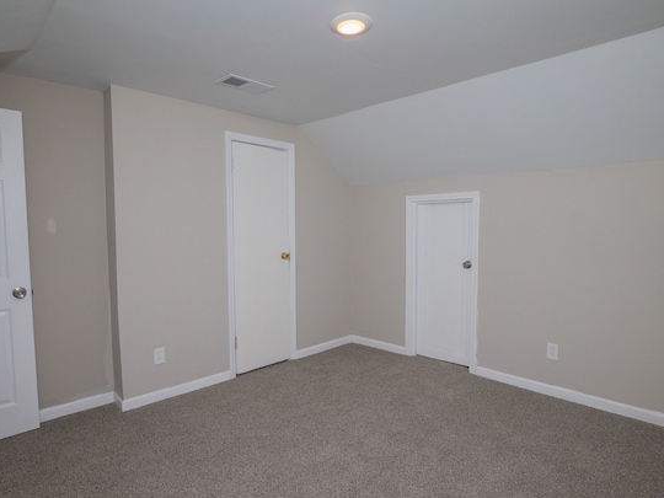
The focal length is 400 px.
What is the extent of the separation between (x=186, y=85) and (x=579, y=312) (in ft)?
10.7

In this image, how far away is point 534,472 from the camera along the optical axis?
7.05 ft

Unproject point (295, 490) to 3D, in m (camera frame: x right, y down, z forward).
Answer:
(-0.18, 1.21, 2.03)

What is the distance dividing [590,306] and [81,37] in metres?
3.61

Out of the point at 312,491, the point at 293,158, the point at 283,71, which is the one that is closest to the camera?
the point at 312,491

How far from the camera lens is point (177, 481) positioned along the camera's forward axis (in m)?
2.09

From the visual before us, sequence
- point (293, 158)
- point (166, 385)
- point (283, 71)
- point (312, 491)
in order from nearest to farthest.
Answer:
point (312, 491)
point (283, 71)
point (166, 385)
point (293, 158)

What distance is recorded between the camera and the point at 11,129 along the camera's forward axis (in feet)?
8.10

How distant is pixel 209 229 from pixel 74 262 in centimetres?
98

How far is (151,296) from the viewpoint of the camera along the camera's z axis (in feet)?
9.92

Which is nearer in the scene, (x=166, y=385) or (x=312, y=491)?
(x=312, y=491)

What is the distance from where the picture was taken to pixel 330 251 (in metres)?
4.34

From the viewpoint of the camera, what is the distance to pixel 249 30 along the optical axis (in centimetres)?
202

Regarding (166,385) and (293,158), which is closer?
(166,385)

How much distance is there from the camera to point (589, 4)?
179 cm

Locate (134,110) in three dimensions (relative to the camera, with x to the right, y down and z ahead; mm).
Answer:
(-1415, -996, 2893)

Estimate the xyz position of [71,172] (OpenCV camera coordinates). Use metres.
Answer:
(-1.83, -0.54, 2.84)

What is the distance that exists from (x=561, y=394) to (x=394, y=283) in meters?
1.73

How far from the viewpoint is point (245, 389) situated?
3265 mm

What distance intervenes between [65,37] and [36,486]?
231 cm

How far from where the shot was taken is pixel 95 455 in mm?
2328

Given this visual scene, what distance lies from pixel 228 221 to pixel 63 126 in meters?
1.32

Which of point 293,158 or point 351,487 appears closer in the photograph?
point 351,487
